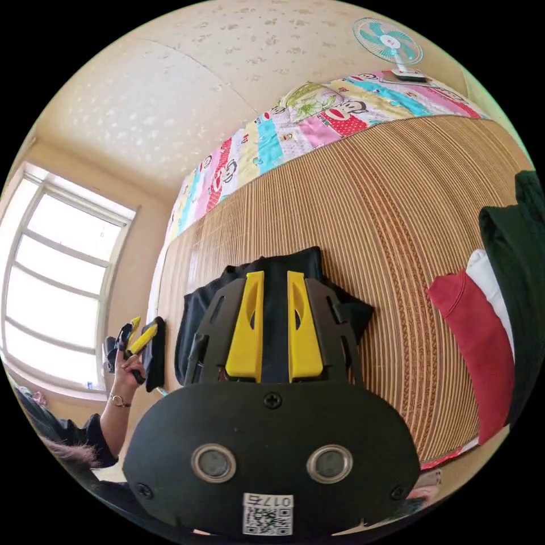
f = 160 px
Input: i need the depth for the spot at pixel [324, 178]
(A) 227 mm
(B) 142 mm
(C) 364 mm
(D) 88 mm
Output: C
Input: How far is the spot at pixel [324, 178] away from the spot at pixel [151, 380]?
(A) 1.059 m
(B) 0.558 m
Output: A
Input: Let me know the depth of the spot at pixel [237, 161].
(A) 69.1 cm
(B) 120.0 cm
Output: A
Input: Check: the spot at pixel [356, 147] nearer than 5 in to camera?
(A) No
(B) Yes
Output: A
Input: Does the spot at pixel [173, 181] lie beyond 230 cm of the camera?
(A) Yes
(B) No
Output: B
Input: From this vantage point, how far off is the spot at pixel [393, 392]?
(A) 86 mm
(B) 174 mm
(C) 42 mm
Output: B
